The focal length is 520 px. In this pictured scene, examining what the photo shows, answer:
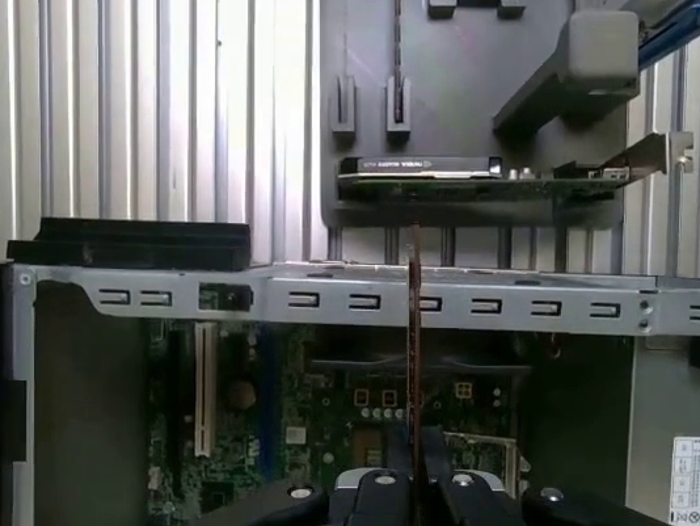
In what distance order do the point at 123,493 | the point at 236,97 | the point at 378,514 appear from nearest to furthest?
the point at 378,514, the point at 123,493, the point at 236,97

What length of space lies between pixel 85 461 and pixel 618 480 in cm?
26.8

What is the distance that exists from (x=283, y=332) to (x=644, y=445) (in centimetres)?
22.3

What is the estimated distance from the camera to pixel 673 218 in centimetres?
34.8

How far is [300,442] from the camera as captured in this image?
0.35 meters

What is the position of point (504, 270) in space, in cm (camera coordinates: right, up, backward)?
(10.5, -0.5, -35.0)

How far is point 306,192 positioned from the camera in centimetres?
35.9

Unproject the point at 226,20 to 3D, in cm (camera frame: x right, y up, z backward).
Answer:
(-8.4, 16.5, -36.1)

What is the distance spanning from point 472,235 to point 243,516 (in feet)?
0.93

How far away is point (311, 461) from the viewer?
0.35 metres

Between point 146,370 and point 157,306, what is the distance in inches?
7.25

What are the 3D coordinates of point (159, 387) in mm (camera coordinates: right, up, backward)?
(-128, -84, -352)

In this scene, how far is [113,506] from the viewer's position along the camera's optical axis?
0.31 m

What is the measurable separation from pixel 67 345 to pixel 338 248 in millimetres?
172

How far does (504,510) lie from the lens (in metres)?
0.10

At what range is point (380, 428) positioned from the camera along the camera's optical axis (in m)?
0.34

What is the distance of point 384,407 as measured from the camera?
1.132ft

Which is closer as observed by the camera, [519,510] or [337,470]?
[519,510]

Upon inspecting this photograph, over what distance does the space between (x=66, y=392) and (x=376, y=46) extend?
277 mm

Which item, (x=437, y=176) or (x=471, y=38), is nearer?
(x=437, y=176)

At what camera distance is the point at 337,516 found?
0.11m

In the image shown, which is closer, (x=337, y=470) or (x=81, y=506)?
(x=81, y=506)

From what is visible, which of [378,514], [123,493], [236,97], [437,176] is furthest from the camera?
[236,97]
